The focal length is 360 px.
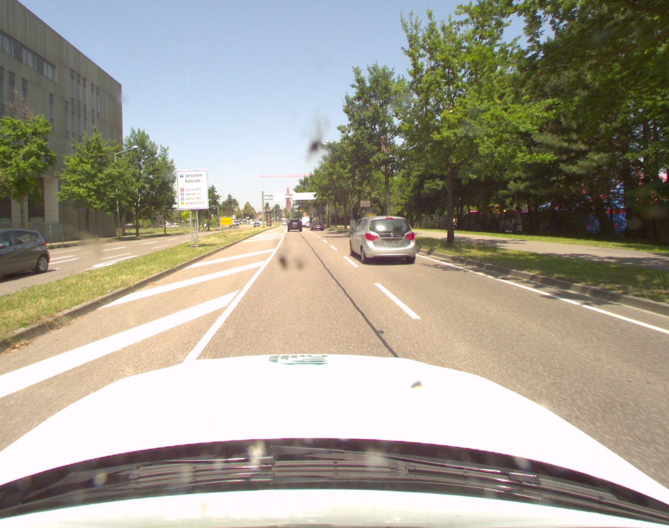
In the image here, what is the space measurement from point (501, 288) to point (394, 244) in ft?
12.5

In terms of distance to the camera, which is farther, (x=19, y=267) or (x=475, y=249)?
(x=475, y=249)

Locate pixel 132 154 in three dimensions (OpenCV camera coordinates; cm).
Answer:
(-2441, -1291, 4021)

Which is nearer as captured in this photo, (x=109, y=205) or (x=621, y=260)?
(x=621, y=260)

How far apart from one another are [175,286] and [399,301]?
4978mm

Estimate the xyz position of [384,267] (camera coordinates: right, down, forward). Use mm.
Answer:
(1407, 71, 11155)

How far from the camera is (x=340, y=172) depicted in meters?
33.5

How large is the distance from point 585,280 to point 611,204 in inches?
756

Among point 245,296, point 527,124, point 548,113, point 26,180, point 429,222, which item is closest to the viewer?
point 245,296

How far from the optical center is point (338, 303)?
21.4 ft

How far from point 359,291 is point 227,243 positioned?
570 inches

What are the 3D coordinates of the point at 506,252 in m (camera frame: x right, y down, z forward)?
(6.03, -0.48, 13.93)

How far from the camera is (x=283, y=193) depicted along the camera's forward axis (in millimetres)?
68650

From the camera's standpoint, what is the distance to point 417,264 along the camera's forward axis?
1187 centimetres

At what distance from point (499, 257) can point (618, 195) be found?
54.6ft

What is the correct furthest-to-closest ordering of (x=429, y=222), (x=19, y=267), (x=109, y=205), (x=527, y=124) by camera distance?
(x=429, y=222) → (x=109, y=205) → (x=527, y=124) → (x=19, y=267)

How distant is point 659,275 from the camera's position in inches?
325

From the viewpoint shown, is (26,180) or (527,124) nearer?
(527,124)

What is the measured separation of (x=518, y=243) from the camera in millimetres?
16885

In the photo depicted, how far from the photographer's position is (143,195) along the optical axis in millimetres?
41071

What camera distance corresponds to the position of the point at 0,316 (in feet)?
15.6

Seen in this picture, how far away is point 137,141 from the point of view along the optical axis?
132 feet

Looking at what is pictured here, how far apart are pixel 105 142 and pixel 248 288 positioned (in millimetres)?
34887
